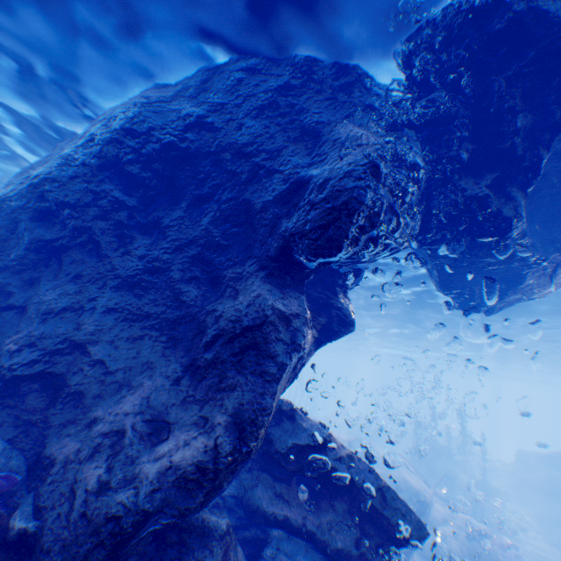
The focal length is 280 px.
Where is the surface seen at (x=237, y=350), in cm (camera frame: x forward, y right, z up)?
(485, -73, -120)

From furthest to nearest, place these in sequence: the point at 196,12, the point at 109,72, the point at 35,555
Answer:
the point at 109,72, the point at 196,12, the point at 35,555

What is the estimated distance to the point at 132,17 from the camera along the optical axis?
6109 millimetres

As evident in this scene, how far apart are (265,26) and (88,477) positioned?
27.8 ft

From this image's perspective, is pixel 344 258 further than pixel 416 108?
No

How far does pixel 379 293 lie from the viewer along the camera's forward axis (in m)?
19.7

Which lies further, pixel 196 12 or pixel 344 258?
pixel 196 12

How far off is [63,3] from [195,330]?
7.63 metres

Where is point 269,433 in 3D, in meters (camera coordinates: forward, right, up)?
(5.49, -0.21, -2.99)

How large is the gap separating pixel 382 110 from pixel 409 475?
20.5 metres

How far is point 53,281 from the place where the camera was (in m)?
5.98

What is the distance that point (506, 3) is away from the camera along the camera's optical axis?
4578 millimetres

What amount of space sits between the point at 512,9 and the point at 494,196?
119 inches

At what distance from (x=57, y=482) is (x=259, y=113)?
7451 millimetres

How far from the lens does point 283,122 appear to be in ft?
20.4

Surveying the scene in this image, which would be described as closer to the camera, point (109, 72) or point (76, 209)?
point (76, 209)

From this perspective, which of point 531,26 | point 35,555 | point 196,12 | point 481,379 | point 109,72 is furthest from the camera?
point 481,379

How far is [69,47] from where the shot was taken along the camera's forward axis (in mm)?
6992

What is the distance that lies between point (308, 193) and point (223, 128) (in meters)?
2.79

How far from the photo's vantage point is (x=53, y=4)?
6.14m

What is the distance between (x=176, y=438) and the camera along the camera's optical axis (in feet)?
13.8

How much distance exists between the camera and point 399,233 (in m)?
5.77

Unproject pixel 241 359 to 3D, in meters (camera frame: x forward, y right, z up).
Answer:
(4.82, -0.67, -1.36)
